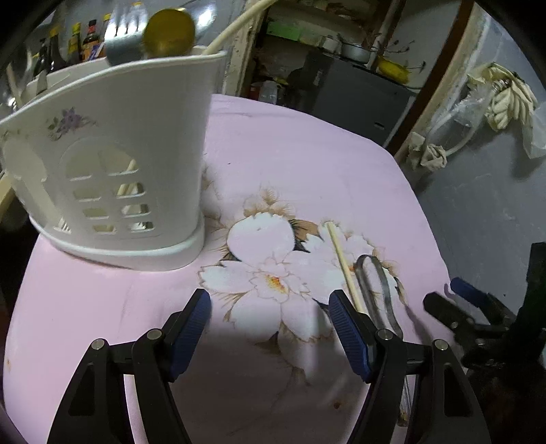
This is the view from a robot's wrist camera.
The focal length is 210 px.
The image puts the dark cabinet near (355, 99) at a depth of 31.8 in.
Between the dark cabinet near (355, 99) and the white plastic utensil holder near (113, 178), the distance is 43.5 in.
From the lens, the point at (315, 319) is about 5.3 in away.
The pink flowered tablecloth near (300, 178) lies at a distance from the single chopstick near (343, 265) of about 4.1 in.
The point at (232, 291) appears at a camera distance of 5.3 in.
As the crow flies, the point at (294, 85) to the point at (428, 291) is 59.7 in.
